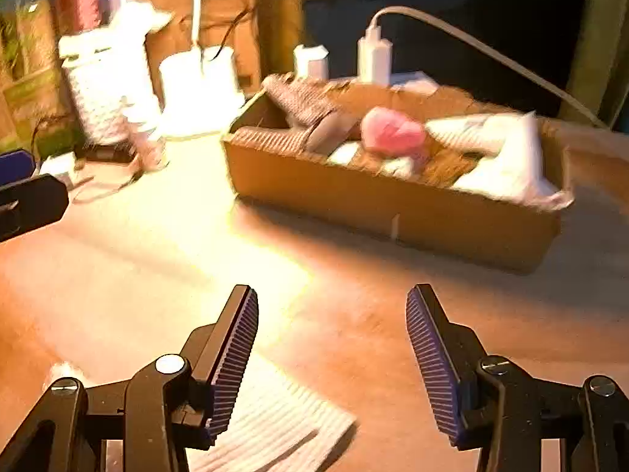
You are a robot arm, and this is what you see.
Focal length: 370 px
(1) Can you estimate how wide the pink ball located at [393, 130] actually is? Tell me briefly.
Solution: The pink ball located at [393, 130]: about 2.2 inches.
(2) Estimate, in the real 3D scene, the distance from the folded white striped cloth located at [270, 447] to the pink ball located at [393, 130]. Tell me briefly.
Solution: Around 9.6 inches, point to point.
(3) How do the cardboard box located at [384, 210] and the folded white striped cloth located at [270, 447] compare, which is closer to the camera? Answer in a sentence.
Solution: That's the folded white striped cloth.
